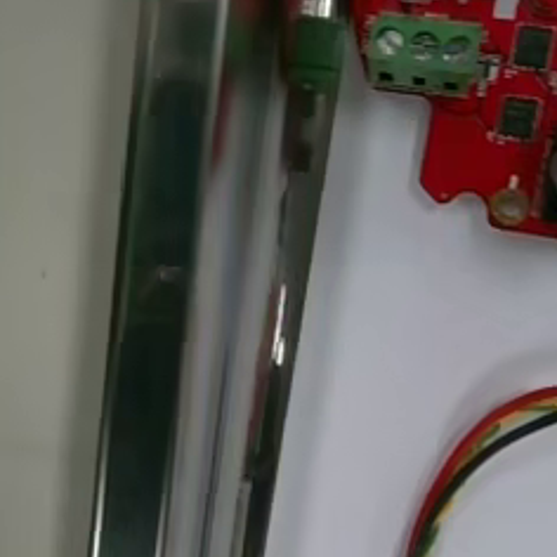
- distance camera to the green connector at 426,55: 14.1cm.
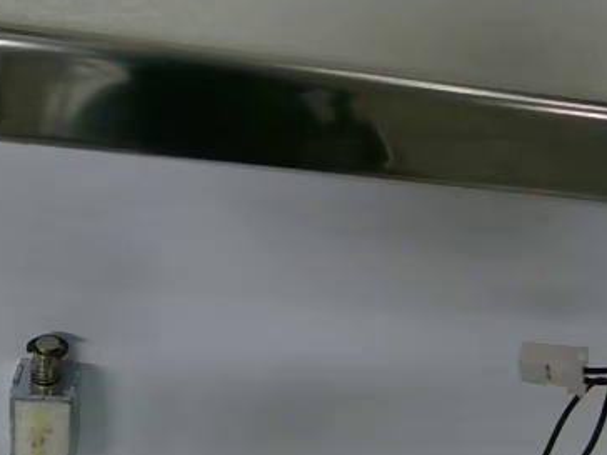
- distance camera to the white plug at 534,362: 12.5cm.
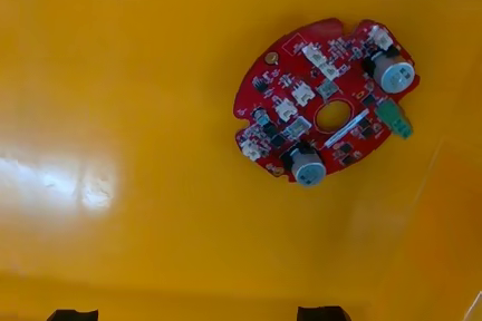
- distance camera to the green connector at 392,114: 21.8cm.
